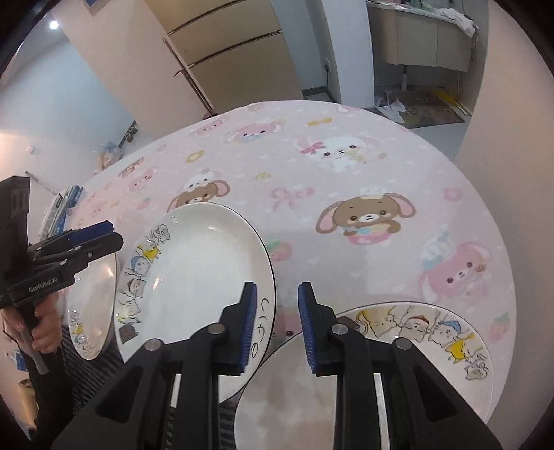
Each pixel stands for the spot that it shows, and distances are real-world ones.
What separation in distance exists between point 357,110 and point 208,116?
4.772 ft

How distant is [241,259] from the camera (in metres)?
0.20

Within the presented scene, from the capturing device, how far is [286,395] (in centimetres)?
12.7

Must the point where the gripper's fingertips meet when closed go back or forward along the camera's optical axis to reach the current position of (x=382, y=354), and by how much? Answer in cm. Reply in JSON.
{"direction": "back", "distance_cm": 6.4}

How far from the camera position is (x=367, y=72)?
92.3cm

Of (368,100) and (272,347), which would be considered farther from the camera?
(368,100)

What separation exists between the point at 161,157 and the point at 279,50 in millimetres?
903

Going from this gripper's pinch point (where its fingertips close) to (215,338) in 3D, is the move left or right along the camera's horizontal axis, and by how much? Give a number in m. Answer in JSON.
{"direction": "left", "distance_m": 0.024}

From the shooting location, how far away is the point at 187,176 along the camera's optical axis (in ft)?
0.96

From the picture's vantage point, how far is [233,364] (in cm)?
6.4

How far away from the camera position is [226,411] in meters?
0.13

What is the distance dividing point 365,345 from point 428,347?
10.6cm

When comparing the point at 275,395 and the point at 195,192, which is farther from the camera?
the point at 195,192

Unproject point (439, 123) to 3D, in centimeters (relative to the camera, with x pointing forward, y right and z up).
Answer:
(102.8, 116.8, 78.8)

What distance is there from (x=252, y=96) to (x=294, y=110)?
95.2 cm

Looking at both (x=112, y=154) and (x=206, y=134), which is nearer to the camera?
(x=206, y=134)

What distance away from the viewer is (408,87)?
1256 mm

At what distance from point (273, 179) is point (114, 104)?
3.78m

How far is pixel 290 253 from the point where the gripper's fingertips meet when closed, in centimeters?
6.9

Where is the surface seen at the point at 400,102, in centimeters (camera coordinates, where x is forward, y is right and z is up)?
(116.4, 92.7, 97.5)

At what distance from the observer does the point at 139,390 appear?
42mm

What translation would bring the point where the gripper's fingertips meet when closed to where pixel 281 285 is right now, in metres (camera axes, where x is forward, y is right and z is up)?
(0.054, 0.003, -0.009)

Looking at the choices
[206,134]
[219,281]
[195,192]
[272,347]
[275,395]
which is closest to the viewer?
[275,395]

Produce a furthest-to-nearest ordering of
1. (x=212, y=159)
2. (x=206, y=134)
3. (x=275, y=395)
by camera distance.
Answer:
(x=206, y=134) > (x=212, y=159) > (x=275, y=395)

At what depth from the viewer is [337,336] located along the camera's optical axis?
72 millimetres

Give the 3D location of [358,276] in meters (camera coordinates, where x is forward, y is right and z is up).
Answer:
(0.167, 0.069, -0.036)

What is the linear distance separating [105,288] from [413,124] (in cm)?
167.9
